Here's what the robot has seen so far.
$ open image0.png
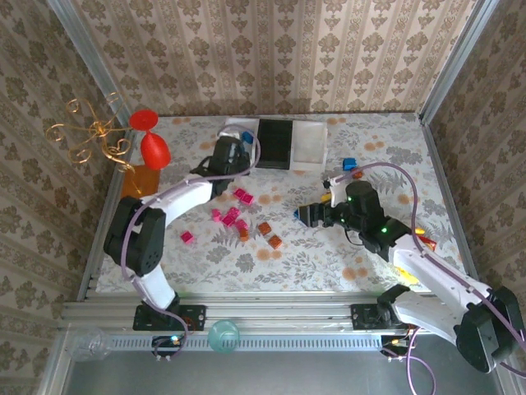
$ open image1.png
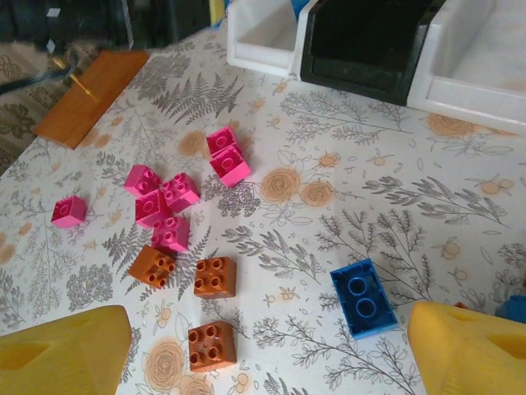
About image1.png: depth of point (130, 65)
55.3 centimeters.

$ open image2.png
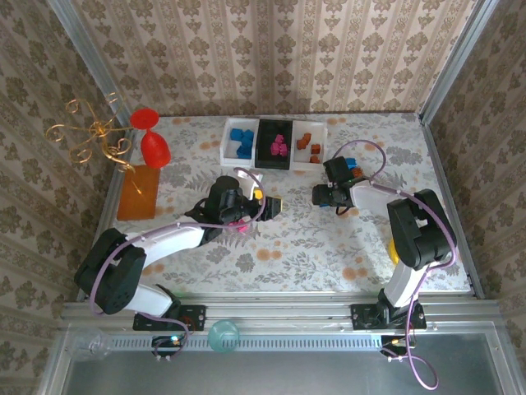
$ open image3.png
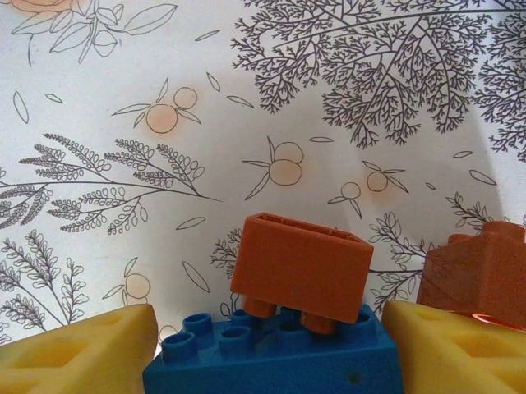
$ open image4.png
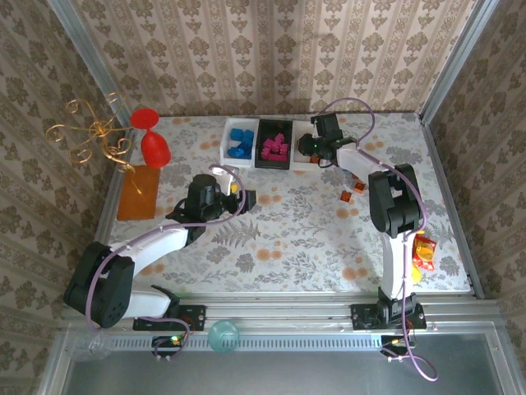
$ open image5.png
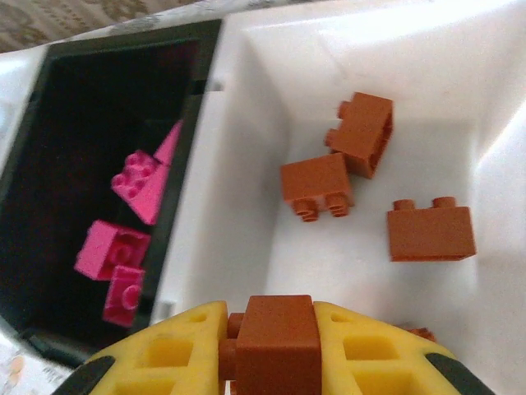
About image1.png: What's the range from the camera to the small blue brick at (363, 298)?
22.2 centimeters.

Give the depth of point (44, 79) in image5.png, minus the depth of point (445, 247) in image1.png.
-6.3 centimeters.

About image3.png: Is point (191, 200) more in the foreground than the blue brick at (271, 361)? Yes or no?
No.

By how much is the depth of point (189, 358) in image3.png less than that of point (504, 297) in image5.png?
6.5 centimeters.

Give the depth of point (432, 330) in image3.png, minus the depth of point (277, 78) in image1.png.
-33.9 centimeters.

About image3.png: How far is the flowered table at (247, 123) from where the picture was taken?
11.0 centimeters.

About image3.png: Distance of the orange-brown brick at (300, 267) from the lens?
7.6 centimeters.

